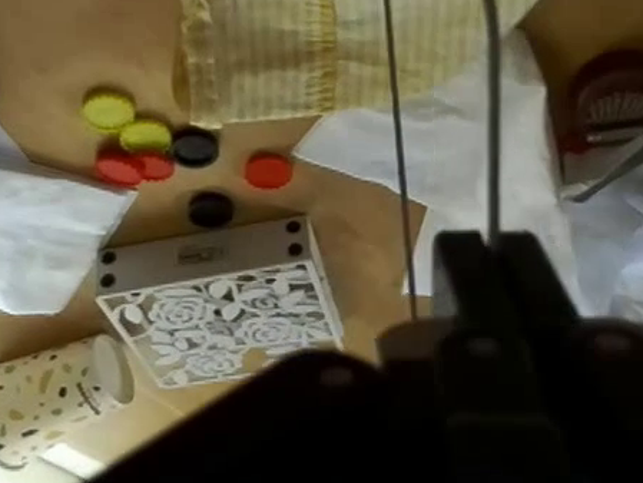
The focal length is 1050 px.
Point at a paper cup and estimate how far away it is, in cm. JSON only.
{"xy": [47, 396], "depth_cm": 78.6}
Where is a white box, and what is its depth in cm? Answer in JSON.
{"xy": [225, 308], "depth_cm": 74.4}
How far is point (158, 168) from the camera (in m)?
0.670
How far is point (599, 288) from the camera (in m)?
0.747
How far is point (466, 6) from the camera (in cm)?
53.0
